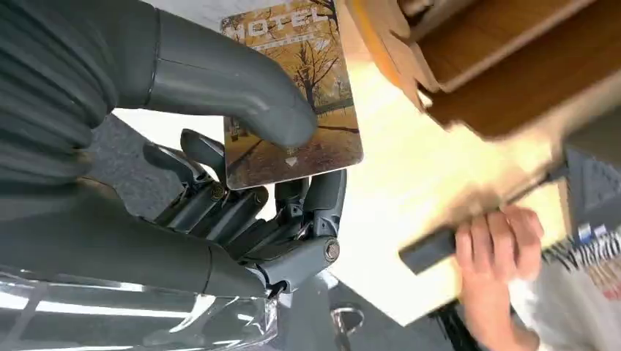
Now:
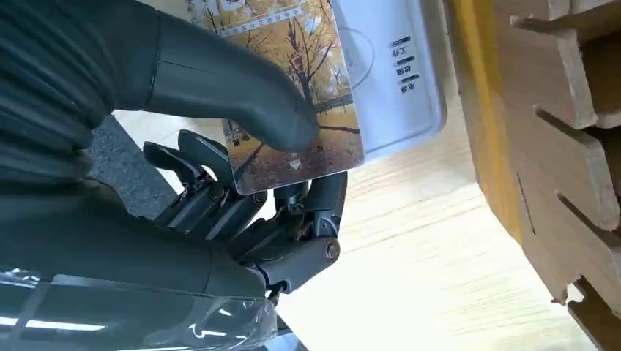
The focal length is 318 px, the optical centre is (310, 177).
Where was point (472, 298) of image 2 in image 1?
[400, 160]
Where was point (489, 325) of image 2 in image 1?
[419, 178]
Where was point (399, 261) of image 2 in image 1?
hidden
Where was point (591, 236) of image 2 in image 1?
[404, 46]
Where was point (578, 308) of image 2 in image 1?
[429, 108]
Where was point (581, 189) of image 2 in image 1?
[390, 18]
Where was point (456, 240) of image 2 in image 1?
[373, 114]
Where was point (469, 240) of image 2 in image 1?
[382, 111]
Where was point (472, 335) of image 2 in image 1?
[410, 191]
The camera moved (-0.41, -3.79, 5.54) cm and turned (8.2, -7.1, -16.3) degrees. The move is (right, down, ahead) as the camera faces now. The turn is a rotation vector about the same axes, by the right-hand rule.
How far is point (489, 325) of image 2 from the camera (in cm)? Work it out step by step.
Same point in image 1: (419, 178)
Lens distortion: small
Without the rotation = (419, 178) rotated by (-8.2, 7.1, 16.3) degrees = (455, 263)
Disparity in y = 263 - 325 = -62 px
Pixels from centre = 263 - 177 = 86 px
Depth = (focal length * move down - pixels from centre * move ahead) / disparity = (318 * (-3.79) - 86 * 5.54) / (-62) = (-1205.22 - 476.44) / (-62) = -1681.66 / (-62) = 27.1 cm
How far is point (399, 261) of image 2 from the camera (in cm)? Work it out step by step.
Same point in image 1: hidden, so can't triangulate
Estimated depth ≈ 23.1 cm
